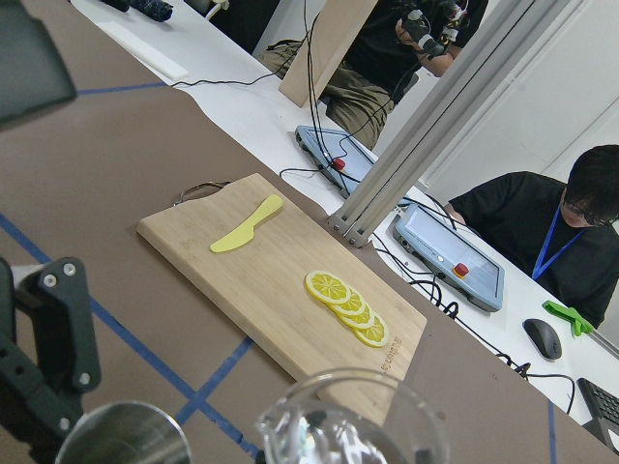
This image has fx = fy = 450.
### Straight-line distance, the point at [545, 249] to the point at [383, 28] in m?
~0.912 m

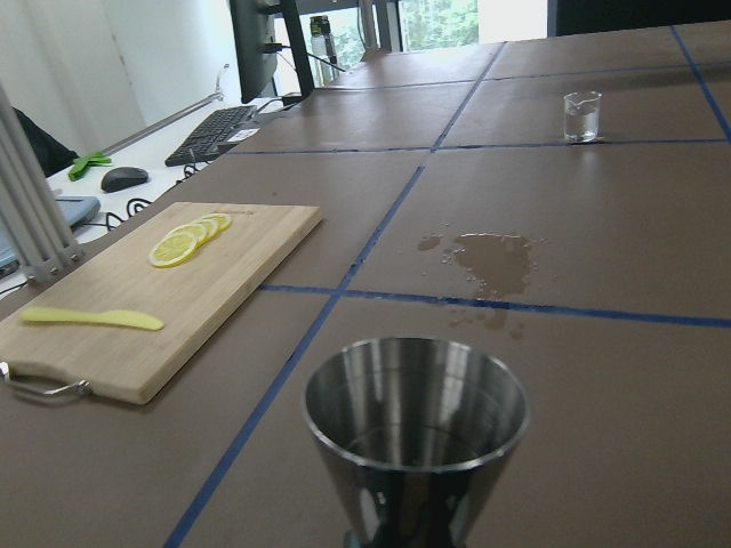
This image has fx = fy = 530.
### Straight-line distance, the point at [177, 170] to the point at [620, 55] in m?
~1.034 m

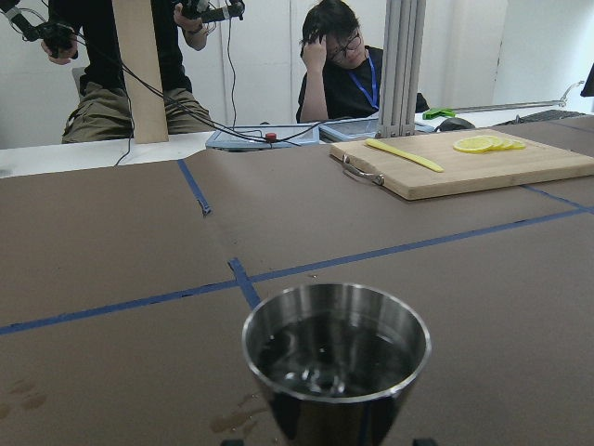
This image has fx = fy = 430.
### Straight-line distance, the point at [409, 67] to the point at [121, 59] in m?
~0.791 m

